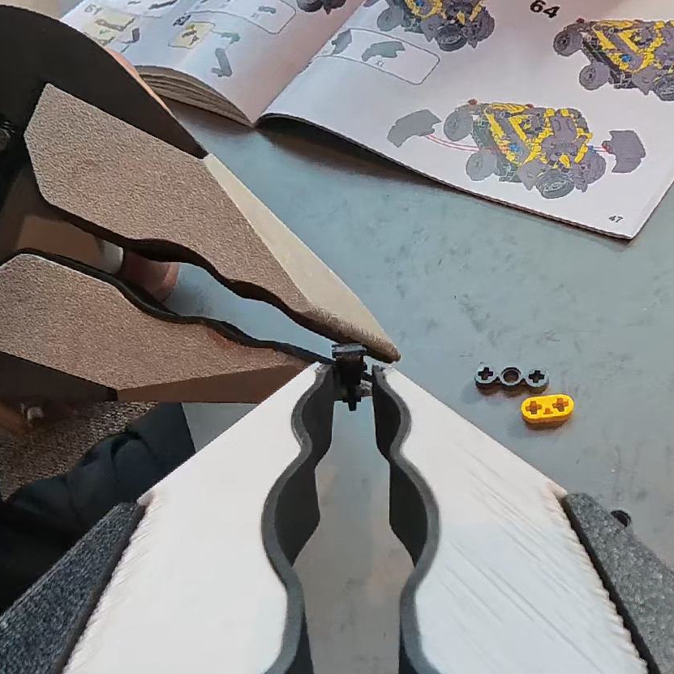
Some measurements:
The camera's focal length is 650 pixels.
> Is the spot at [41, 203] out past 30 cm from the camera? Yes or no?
No.
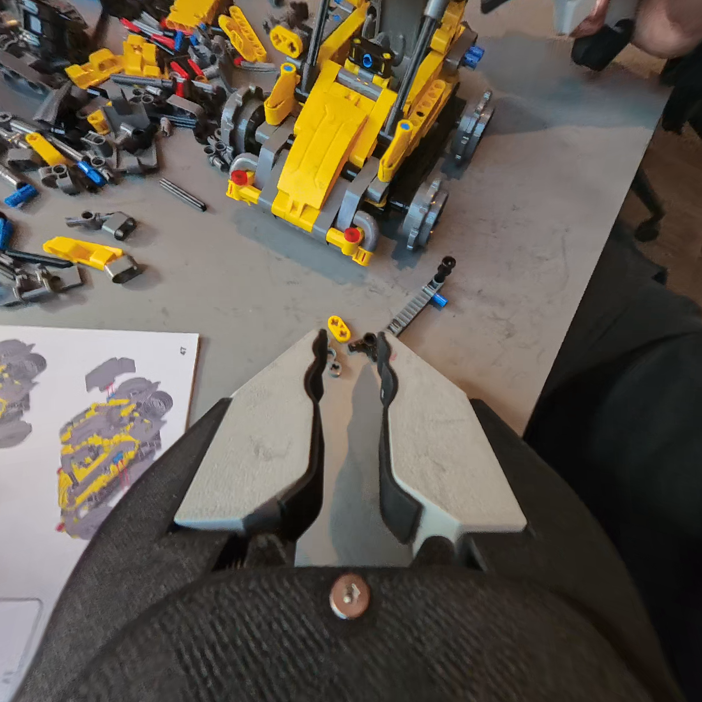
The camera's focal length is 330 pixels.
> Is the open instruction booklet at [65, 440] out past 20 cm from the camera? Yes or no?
No.
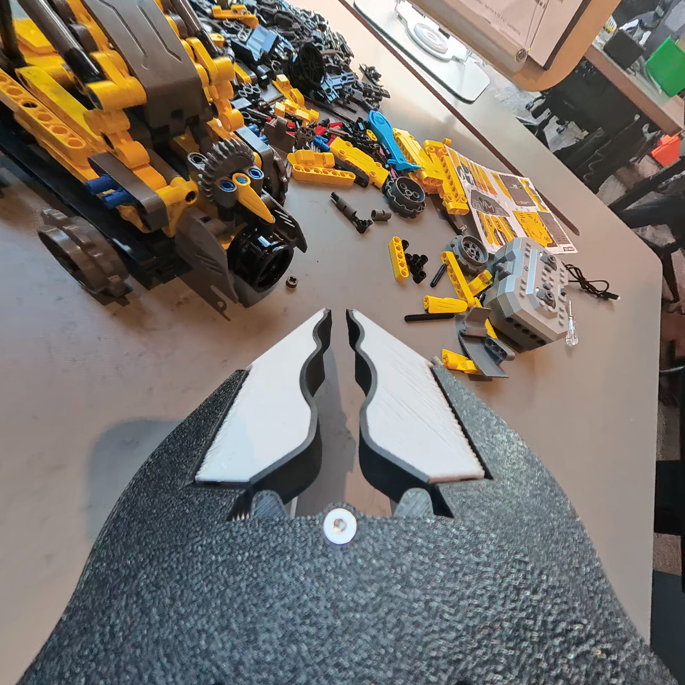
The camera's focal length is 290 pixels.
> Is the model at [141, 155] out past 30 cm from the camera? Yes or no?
No.
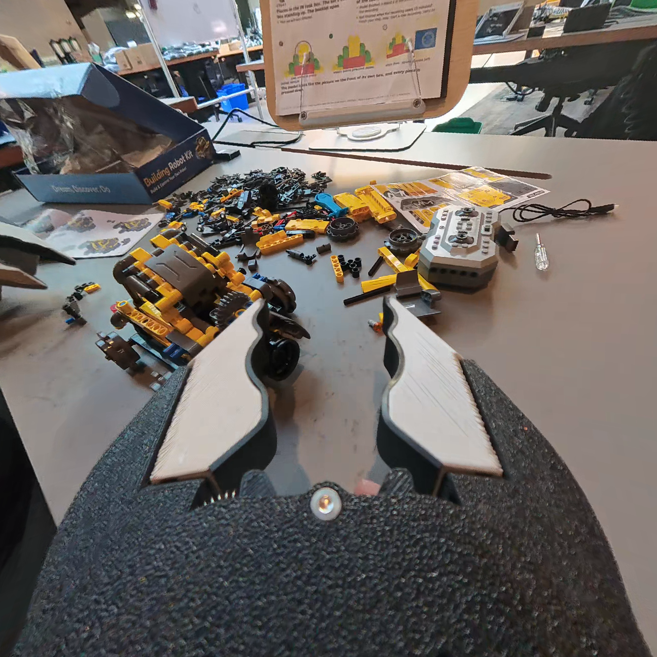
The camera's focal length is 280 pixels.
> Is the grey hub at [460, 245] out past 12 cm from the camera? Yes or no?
Yes.
